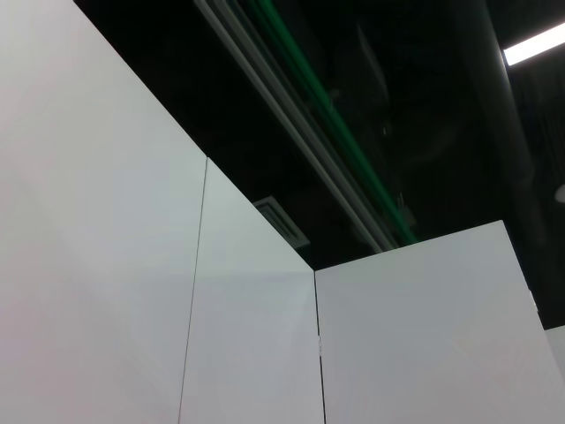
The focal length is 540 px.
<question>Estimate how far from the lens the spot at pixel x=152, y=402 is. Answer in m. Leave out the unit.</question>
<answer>0.59</answer>
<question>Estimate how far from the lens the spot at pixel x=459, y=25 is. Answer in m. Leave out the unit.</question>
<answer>2.59</answer>
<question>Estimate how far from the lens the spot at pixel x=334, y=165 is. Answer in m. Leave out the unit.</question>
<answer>3.07</answer>
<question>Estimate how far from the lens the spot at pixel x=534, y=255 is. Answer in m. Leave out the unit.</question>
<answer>4.21</answer>
